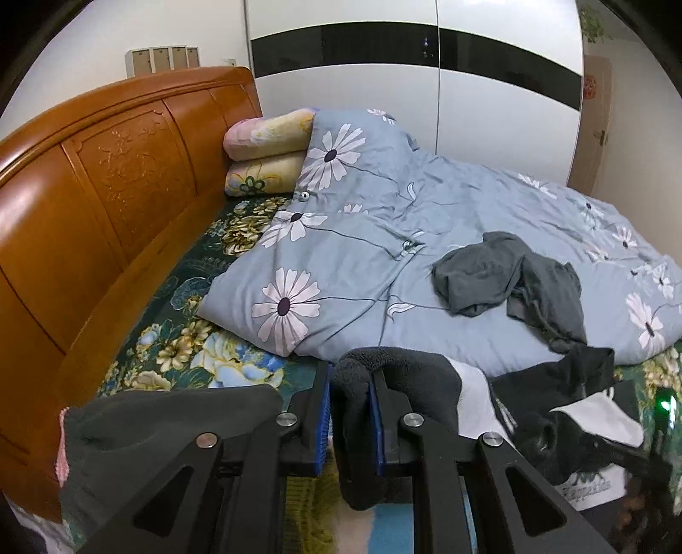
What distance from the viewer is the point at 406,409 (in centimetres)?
8.6

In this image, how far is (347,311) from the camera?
0.454 m

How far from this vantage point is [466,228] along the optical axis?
675 mm

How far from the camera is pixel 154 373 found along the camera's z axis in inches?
16.50

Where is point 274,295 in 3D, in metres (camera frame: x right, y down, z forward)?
(-0.135, 0.001, 0.485)

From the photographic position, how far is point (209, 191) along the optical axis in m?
0.768

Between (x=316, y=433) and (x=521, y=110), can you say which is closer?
(x=316, y=433)

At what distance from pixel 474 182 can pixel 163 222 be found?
43.48 inches

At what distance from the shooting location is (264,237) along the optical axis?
617mm

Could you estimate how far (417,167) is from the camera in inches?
32.87

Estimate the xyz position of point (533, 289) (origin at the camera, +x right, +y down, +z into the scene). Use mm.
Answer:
(363, -12, 416)

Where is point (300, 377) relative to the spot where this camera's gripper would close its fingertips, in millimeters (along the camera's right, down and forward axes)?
(-76, 105, 299)

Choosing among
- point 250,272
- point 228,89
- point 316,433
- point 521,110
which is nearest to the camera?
point 316,433

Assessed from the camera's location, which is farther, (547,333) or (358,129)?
(358,129)

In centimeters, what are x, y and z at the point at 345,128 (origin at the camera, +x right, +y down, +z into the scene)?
(-0.2, -52.7, 71.2)

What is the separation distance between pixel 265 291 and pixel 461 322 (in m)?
0.373

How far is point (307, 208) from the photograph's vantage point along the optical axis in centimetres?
68.1

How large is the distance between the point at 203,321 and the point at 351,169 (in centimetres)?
56.4

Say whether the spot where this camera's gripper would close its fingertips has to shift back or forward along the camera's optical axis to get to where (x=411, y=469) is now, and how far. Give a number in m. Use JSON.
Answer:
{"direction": "back", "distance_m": 0.068}

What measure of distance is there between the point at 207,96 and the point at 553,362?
1.195 m

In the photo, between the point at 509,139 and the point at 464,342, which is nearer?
the point at 464,342

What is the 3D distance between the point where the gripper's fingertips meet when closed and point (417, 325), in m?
0.335

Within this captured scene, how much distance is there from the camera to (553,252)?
1.918 ft

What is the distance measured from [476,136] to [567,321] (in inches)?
49.05

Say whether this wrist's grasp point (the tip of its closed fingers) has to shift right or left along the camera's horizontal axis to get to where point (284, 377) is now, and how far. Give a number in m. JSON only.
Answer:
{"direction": "left", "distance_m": 0.104}

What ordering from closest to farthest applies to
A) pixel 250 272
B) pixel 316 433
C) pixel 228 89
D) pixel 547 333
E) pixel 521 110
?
pixel 316 433 → pixel 547 333 → pixel 250 272 → pixel 228 89 → pixel 521 110

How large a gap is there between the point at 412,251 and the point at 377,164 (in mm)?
314
